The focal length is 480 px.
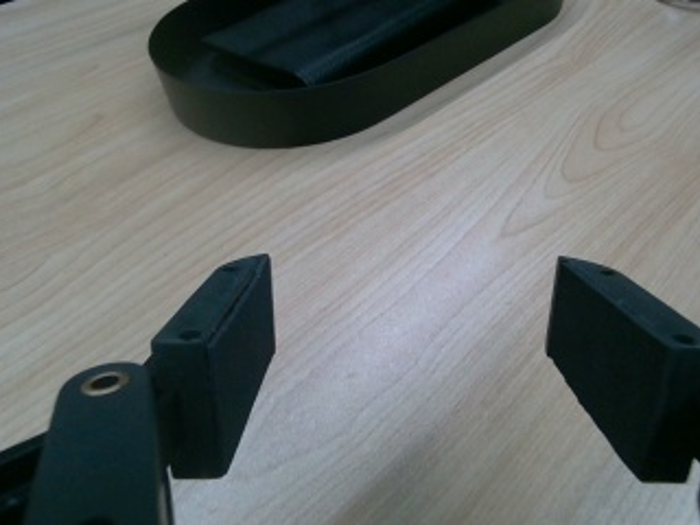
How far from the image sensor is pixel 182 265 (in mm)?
192

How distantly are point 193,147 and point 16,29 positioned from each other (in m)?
0.238

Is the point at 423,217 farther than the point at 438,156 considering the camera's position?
No

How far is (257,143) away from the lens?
0.237m

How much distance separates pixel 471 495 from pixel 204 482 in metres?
0.075

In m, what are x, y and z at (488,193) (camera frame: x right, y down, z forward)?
(0.061, -0.030, 0.205)

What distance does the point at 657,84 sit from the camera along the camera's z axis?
0.249 metres

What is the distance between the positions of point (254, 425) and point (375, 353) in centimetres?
4.4

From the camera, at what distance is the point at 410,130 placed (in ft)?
0.787

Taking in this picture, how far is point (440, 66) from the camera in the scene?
25.3 centimetres

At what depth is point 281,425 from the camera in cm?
14.6

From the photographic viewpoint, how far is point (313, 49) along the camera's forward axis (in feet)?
0.838

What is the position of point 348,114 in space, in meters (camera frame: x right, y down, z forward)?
(0.000, -0.072, 0.233)

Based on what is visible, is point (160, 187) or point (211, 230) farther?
point (160, 187)

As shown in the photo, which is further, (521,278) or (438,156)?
(438,156)

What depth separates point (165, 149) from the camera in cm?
24.6

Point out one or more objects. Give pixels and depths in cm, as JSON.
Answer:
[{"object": "tray", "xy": [232, 103], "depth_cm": 22.4}]

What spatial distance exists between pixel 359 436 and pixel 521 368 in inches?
2.20
